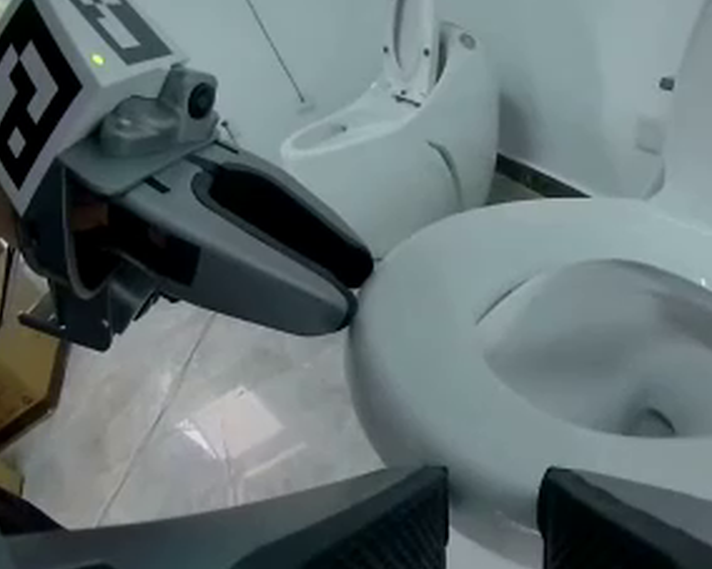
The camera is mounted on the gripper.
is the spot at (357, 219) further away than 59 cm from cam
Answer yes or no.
Yes
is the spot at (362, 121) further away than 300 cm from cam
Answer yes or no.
No
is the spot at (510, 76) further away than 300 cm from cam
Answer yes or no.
No
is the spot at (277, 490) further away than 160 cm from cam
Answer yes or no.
No
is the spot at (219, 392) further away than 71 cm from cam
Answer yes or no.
Yes
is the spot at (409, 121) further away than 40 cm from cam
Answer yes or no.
Yes
